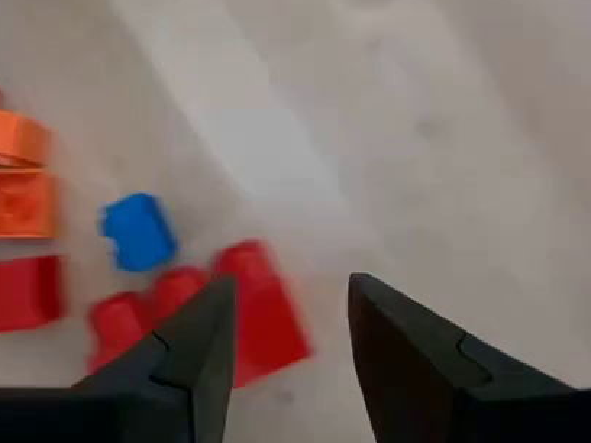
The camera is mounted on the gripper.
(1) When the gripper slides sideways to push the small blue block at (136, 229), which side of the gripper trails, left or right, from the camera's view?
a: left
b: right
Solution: b
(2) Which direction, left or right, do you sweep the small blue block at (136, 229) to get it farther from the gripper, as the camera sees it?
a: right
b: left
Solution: b
